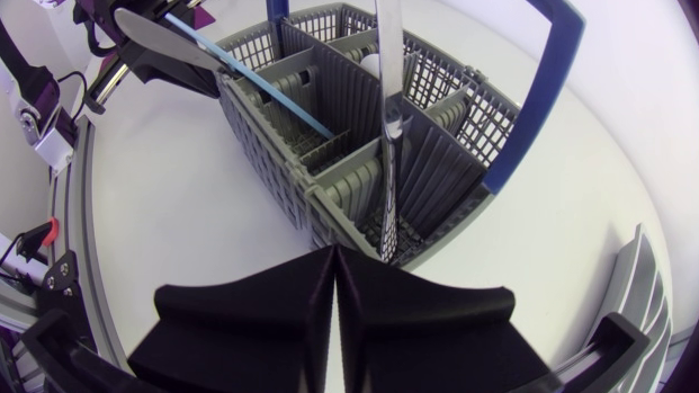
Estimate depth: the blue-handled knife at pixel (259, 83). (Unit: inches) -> roughly 6.4 inches
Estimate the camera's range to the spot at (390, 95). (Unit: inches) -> roughly 4.2 inches
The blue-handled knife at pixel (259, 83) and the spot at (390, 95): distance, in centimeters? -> roughly 10.5 centimeters
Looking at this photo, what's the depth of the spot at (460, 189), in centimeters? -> roughly 13.7 centimeters
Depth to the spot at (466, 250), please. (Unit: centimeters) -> roughly 21.9 centimeters
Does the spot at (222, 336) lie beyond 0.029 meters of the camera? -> yes
